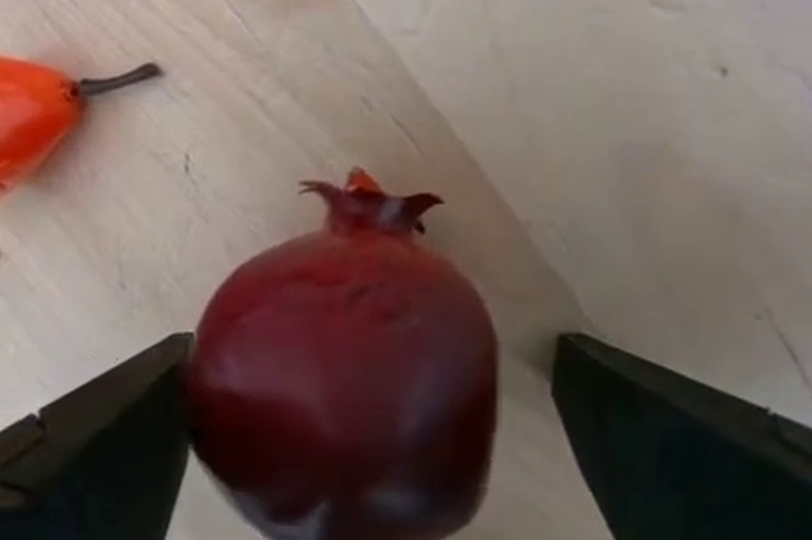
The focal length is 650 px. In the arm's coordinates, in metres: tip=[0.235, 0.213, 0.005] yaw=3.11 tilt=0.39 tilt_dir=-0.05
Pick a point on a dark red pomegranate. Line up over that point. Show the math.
Dark red pomegranate: at (345, 363)
Spot straight below the gripper: (373, 357)
Offset right in the picture ≈ 0.005 m, after correcting for the viewing angle (in raw pixels, the point is left of the landing spot)
Offset up in the picture ≈ 0.015 m
Picture right, in the arm's axes = (cos(yaw), sin(yaw)) = (cos(3.11), sin(3.11)) = (-1.000, 0.032)
Picture up, in the arm's axes = (-sin(yaw), cos(yaw)) = (-0.032, -1.000)
Move = offset right * picture right + offset up * picture up = 0.005 * (-1.000, 0.032) + 0.015 * (-0.032, -1.000) = (-0.005, -0.015) m
New position = tip + move = (0.235, 0.213) + (-0.005, -0.015) = (0.230, 0.198) m
Length of the move = sqrt((-0.005)^2 + (-0.015)^2) = 0.016 m
Lined up before moving (within 0.02 m)? 0.016 < 0.02, so yes
